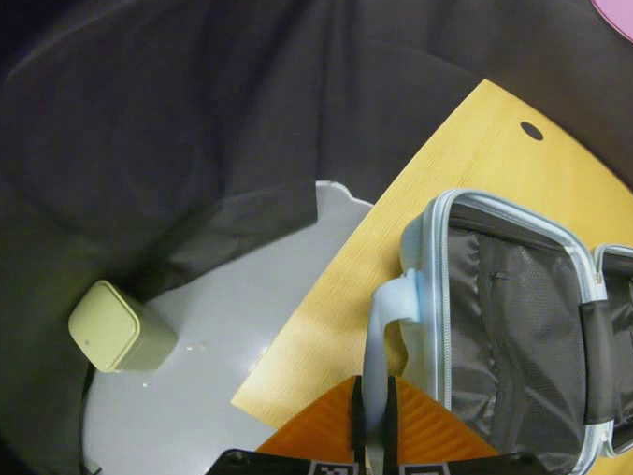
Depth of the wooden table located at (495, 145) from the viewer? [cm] about 36.7 cm
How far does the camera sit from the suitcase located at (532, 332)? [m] about 0.186 m
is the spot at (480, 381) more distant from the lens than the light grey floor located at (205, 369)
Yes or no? no
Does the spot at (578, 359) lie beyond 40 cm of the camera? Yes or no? no
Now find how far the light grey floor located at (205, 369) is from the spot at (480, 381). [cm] about 78.1 cm
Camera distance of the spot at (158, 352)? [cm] about 66.4 cm
